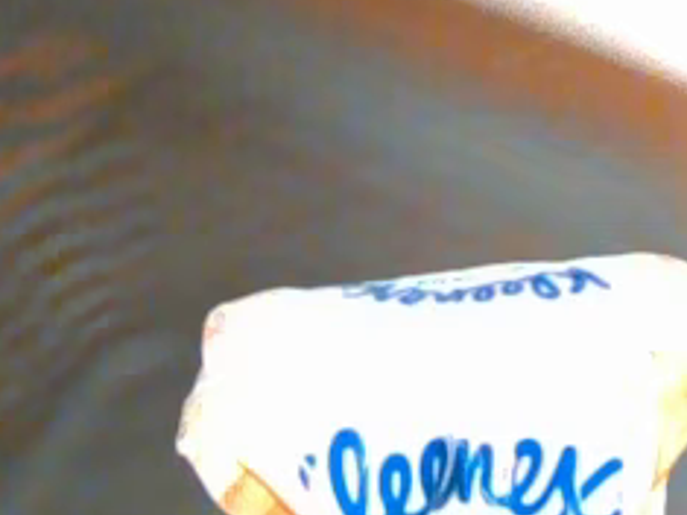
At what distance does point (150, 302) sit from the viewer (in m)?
0.492

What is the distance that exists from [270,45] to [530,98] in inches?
7.10

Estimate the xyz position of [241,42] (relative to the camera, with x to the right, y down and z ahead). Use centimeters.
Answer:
(-6.7, -14.6, 65.4)

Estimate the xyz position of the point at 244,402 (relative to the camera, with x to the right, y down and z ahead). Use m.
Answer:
(-0.008, 0.011, 0.078)

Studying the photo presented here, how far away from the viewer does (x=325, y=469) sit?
2.90 inches

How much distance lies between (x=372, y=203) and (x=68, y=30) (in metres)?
0.279

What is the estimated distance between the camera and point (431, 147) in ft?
1.985

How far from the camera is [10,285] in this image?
41.8 centimetres

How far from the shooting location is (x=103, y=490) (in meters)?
0.483

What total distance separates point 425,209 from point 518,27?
0.162 m

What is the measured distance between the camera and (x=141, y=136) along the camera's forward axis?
62.2 cm

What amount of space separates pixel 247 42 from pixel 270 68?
0.028 meters

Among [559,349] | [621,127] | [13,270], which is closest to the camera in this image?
[559,349]

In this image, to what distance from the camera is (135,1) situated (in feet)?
2.085

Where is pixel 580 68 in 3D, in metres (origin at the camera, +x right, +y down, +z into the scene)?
(0.162, -0.129, 0.628)

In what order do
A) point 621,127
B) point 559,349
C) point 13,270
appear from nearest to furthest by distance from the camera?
point 559,349
point 13,270
point 621,127

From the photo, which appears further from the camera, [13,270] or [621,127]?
[621,127]

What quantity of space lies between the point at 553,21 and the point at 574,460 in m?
0.617

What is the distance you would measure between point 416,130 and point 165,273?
0.671ft

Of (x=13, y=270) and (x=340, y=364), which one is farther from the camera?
(x=13, y=270)

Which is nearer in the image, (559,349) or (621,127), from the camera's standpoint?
(559,349)

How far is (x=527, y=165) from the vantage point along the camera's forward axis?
59.5 centimetres

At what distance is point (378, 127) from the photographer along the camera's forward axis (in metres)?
0.615
